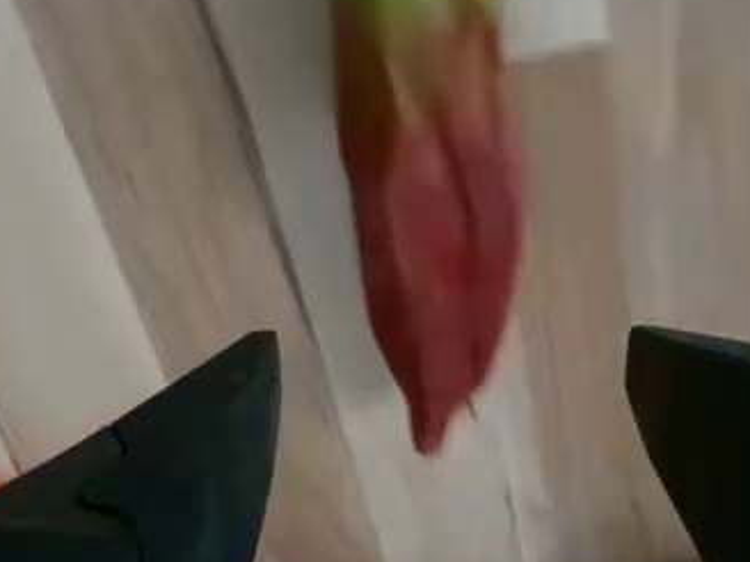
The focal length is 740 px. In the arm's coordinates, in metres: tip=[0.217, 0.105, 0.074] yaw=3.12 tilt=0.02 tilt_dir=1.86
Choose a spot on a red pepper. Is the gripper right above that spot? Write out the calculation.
Red pepper: at (433, 250)
Spot straight below the gripper: (436, 218)
Error right in the image ~ -0.001 m
Error up in the image ~ -0.009 m
Image right, in the arm's axes = (cos(yaw), sin(yaw)) = (cos(3.12), sin(3.12)) = (-1.000, 0.022)
Image up, in the arm's axes = (-sin(yaw), cos(yaw)) = (-0.022, -1.000)
Move = error right * image right + error up * image up = -0.001 * (-1.000, 0.022) + (-0.009) * (-0.022, -1.000) = (0.001, 0.009) m
Target = tip + move = (0.217, 0.105) + (0.001, 0.009) = (0.218, 0.114) m
Distance to move = sqrt(0.001**2 + 0.009**2) = 0.009 m
Lined up (within 0.02 m)? 0.009 < 0.02, so yes
